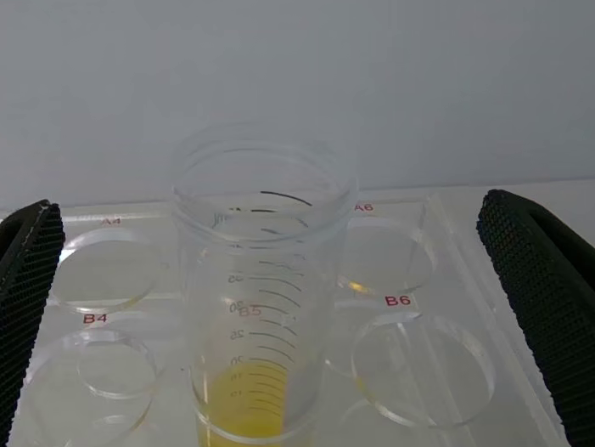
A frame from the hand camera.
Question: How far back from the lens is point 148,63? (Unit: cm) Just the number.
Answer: 23.1

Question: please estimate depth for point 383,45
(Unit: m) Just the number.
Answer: 0.246

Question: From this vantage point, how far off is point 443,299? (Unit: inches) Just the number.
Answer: 9.2

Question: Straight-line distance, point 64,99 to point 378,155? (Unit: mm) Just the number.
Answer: 151

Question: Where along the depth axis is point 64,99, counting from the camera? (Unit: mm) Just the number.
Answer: 234

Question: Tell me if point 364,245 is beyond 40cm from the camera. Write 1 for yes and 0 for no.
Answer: 0

